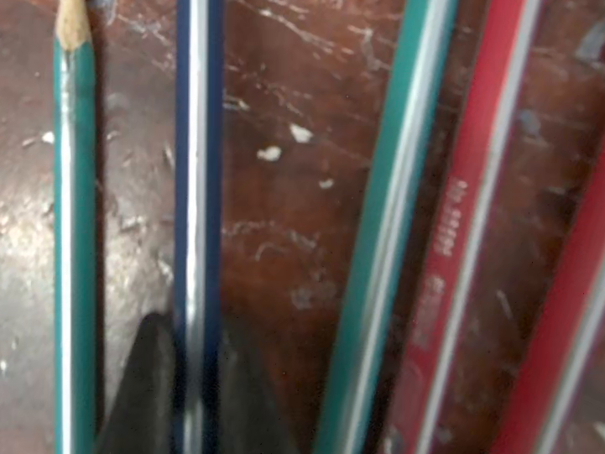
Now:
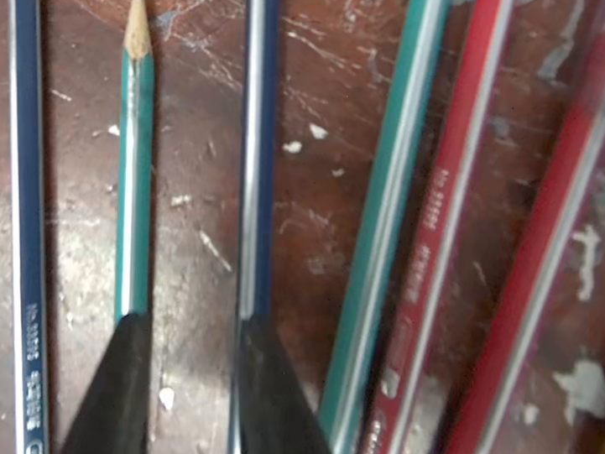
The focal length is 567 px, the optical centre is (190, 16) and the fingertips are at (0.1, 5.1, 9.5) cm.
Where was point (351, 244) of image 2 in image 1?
[343, 272]
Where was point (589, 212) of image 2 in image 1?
out of view
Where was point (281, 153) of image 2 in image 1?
[254, 161]
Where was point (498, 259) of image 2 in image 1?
[527, 286]
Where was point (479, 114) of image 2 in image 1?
[506, 108]
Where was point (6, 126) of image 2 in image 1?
out of view
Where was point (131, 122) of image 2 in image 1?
[66, 129]
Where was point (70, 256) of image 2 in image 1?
[0, 293]
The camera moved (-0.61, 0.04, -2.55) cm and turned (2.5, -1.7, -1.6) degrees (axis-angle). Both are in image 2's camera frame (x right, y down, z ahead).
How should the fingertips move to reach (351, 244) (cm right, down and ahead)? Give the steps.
In image 1: (343, 272)
Lens distortion: small
With the camera's turn undone = (343, 272) rotated by (-2.5, 1.7, 1.6) degrees = (357, 309)
Parallax in y = 309 - 244 = 65 px
Pixels from centre = 309 - 16 = 293 px
Depth = (focal length * move down - pixels from centre * move ahead) / parallax = (567 * 0.04 - 293 * (-2.55)) / 65 = (22.68 - (-747.15)) / 65 = 769.83 / 65 = 11.8 cm
Right of the camera ≈ 3.4 cm
Down from the camera ≈ 4.4 cm
Offset = (right, down, depth) - fingertips = (3.4, 4.4, 11.8) - (0.1, 5.1, 9.5) = (3.3, -0.7, 2.3) cm
Between the fingers? no
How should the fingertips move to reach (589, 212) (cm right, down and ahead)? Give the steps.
In image 1: out of view, so can't triangulate
Estimated depth ≈ 10.9 cm
Right of the camera ≈ 7.7 cm
Down from the camera ≈ 3.5 cm
Offset = (right, down, depth) - fingertips = (7.7, 3.5, 10.9) - (0.1, 5.1, 9.5) = (7.6, -1.6, 1.4) cm
Between the fingers? no
